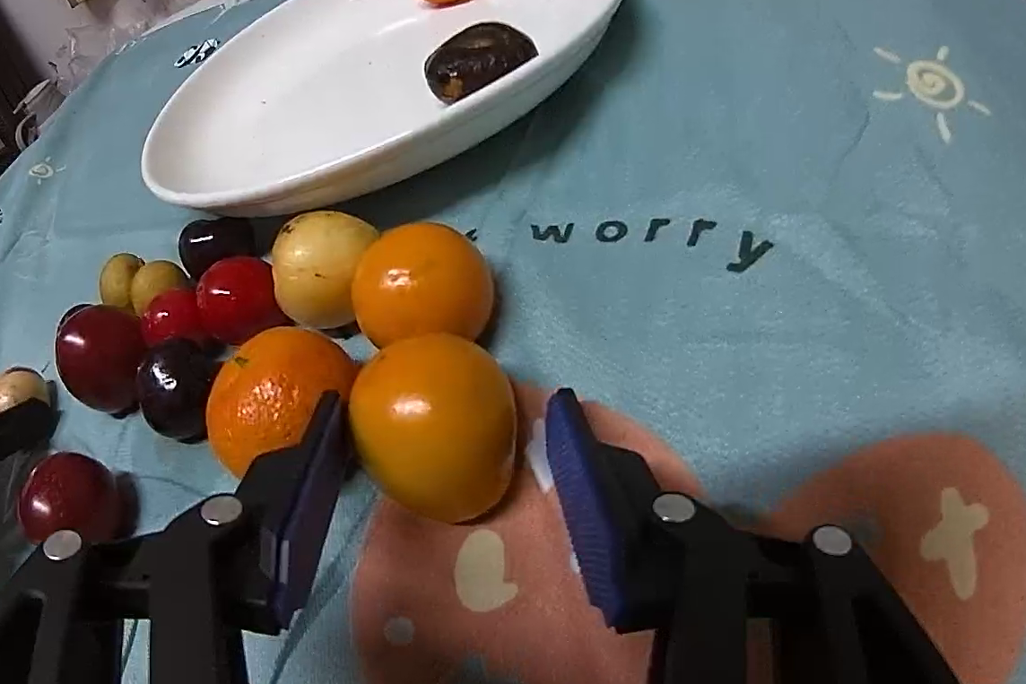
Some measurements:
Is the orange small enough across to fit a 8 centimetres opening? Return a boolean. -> True
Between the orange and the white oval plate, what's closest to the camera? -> The orange
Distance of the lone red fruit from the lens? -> Roughly 12.7 centimetres
